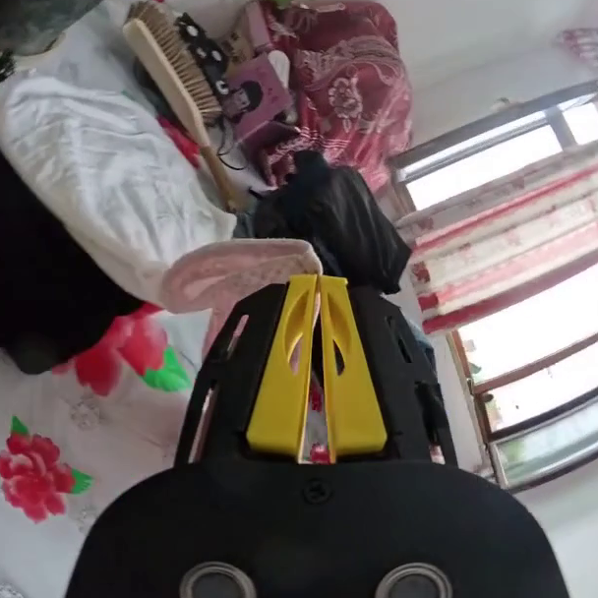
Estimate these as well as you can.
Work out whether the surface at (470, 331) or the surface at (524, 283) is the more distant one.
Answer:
The surface at (470, 331).
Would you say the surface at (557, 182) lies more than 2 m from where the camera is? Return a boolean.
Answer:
False
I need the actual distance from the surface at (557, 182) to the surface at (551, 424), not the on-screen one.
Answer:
1.80 m.
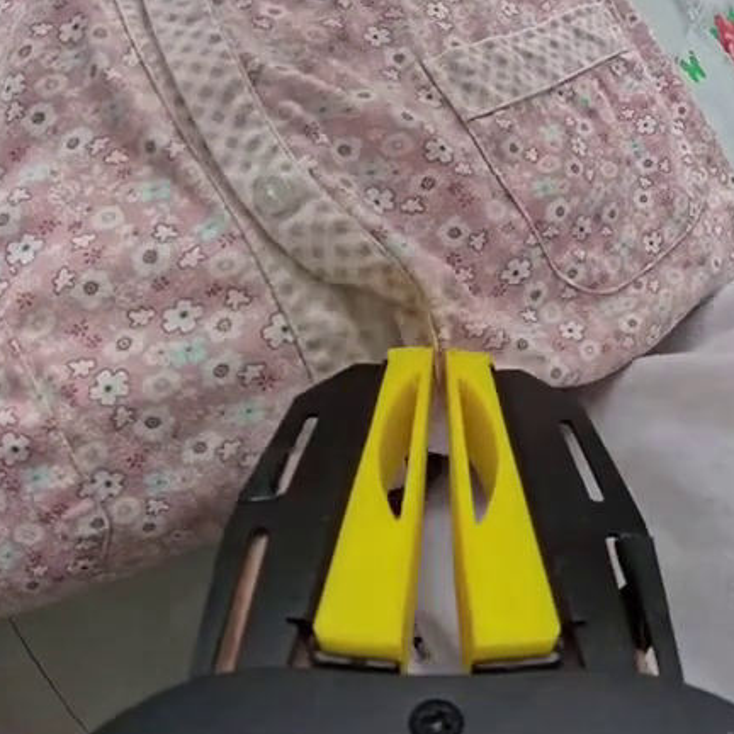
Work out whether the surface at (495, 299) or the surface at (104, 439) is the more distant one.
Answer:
The surface at (495, 299).
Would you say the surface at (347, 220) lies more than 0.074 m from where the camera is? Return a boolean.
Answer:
True
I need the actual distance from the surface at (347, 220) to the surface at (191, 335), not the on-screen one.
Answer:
0.06 m.
